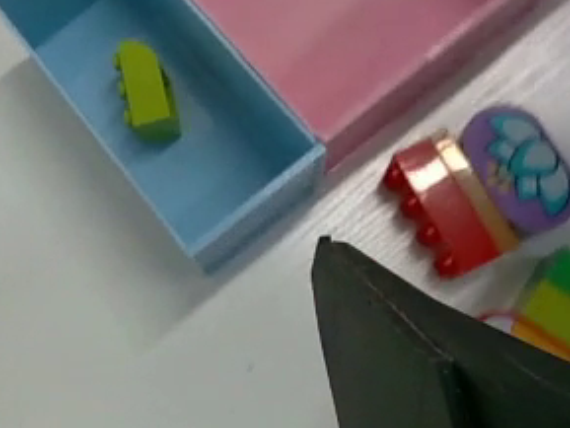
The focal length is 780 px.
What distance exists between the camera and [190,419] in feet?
1.230

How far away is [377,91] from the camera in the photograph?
1.089 feet

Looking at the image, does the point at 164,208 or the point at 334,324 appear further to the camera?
the point at 164,208

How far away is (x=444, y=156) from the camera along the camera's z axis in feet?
1.216

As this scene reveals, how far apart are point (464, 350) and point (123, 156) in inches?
12.71

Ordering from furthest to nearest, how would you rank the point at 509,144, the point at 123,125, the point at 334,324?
the point at 123,125 → the point at 509,144 → the point at 334,324

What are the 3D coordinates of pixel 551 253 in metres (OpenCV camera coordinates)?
(0.125, 0.018, 0.394)

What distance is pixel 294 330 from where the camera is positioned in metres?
0.384

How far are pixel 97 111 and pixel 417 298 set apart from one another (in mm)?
317

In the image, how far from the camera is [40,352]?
0.380 metres

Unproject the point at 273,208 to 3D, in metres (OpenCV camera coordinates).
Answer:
(-0.006, -0.003, 0.352)

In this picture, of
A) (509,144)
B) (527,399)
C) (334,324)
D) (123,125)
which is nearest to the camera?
(527,399)

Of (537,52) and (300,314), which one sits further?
(537,52)

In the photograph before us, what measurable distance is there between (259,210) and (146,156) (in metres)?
0.093

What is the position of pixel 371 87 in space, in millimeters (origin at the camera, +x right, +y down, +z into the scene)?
(44, -65, 407)

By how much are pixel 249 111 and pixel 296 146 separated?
0.044m

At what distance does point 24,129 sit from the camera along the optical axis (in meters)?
0.403

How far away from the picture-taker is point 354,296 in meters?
0.126

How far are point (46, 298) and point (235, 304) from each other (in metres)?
0.097

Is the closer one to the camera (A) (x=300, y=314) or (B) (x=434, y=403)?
(B) (x=434, y=403)

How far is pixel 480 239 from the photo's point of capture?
14.33 inches

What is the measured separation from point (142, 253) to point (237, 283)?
50mm

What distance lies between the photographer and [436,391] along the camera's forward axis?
90 mm
